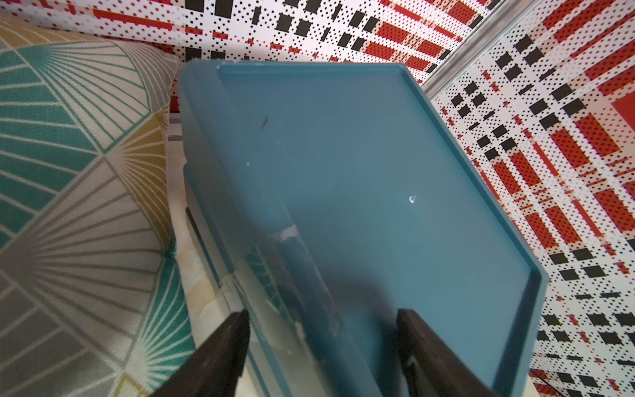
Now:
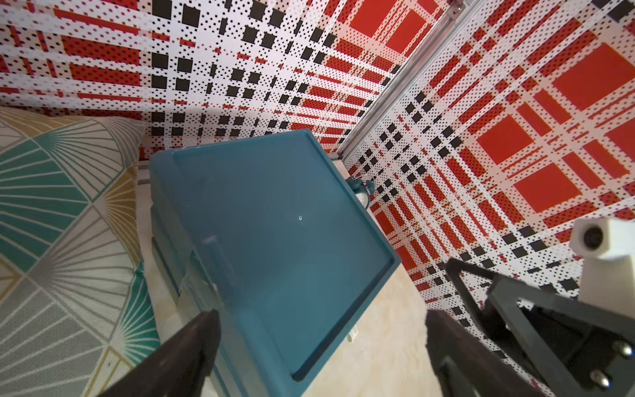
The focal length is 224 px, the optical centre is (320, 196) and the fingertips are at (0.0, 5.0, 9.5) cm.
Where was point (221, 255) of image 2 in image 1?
[309, 265]
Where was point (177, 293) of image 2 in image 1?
[216, 282]
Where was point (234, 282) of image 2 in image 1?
[336, 324]
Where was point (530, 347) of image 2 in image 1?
out of view
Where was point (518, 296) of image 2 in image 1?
out of view
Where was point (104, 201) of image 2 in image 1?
[121, 154]
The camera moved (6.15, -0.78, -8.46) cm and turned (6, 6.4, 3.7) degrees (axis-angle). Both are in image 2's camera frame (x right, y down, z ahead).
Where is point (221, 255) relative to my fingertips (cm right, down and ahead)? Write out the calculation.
Same point in image 1: (309, 265)
Lens distortion: small
With the camera's turn undone = (309, 265) rotated by (-6, -6.4, -3.7) degrees = (288, 294)
Disparity in x = 288 - 221 = 67 px
Pixels from centre = 288 - 320 = -32 px
Depth = (focal length * move right - pixels from centre * move ahead) / disparity = (224 * 6.15 - (-32) * (-8.46)) / 67 = (1377.6 - 270.72) / 67 = 1106.88 / 67 = 16.5 cm
Right of the camera ~ -7.4 cm
Down from the camera ~ 4.1 cm
Offset = (right, down, depth) - fingertips = (-7.4, 4.1, 16.5) - (0.0, 5.0, 9.5) = (-7.4, -0.9, 7.0) cm
Between the fingers? no
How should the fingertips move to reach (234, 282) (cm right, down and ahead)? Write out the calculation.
Same point in image 1: (336, 324)
Lens distortion: small
With the camera's turn undone = (336, 324) rotated by (-6, -6.4, -3.7) degrees = (321, 356)
Disparity in x = 321 - 234 = 87 px
Pixels from centre = 321 - 320 = 1 px
Depth = (focal length * move right - pixels from centre * move ahead) / disparity = (224 * 6.15 - 1 * (-8.46)) / 87 = (1377.6 - (-8.46)) / 87 = 1386.06 / 87 = 15.9 cm
Right of the camera ~ -6.2 cm
Down from the camera ~ 5.8 cm
Offset = (right, down, depth) - fingertips = (-6.2, 5.8, 15.9) - (0.0, 5.0, 9.5) = (-6.2, 0.8, 6.4) cm
Between the fingers? no
